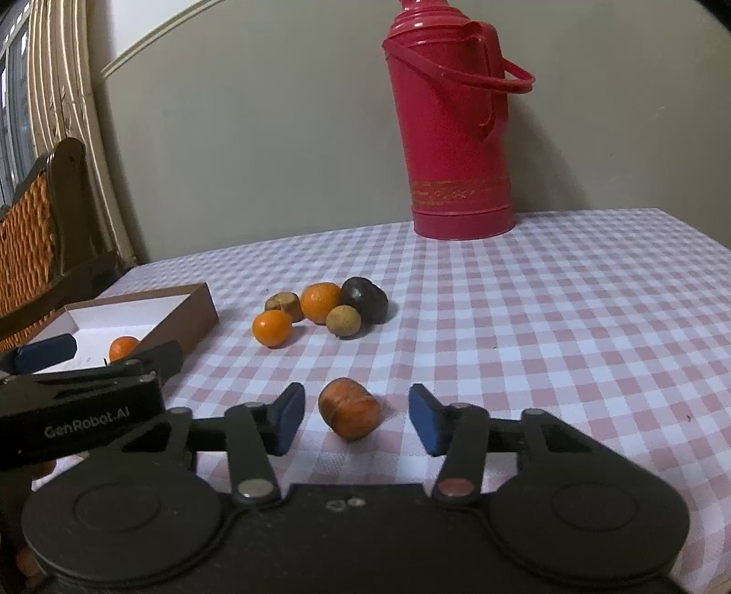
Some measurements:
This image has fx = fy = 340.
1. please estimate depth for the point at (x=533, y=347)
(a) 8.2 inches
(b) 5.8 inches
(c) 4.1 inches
(a) 8.2 inches
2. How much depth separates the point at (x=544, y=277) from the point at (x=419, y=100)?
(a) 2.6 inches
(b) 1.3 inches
(a) 2.6 inches
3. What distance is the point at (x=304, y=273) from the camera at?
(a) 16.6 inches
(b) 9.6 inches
(a) 16.6 inches
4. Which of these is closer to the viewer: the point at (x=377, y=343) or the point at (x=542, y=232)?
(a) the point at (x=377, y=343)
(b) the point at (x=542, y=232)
(a) the point at (x=377, y=343)
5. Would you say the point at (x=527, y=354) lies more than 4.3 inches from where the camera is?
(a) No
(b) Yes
(b) Yes
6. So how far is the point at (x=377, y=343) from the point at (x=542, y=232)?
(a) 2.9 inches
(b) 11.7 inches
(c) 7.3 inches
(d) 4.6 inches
(b) 11.7 inches
